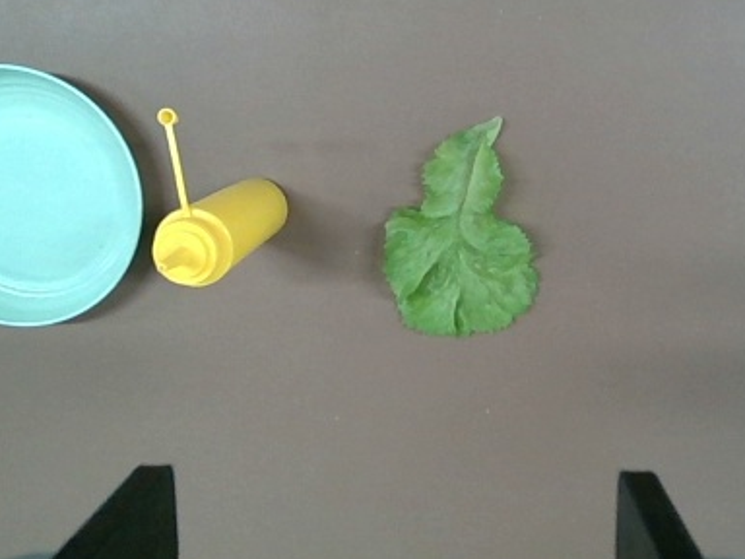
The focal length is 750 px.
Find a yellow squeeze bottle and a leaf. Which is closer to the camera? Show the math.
Yellow squeeze bottle: at (204, 239), depth ≈ 43.1 cm
Leaf: at (458, 264), depth ≈ 57.3 cm
Compare the depths: 43.1 < 57.3
Answer: yellow squeeze bottle
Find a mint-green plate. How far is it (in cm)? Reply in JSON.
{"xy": [10, 187], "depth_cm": 57.7}
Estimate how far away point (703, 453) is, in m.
0.604
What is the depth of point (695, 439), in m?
0.602
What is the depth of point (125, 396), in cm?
61.0
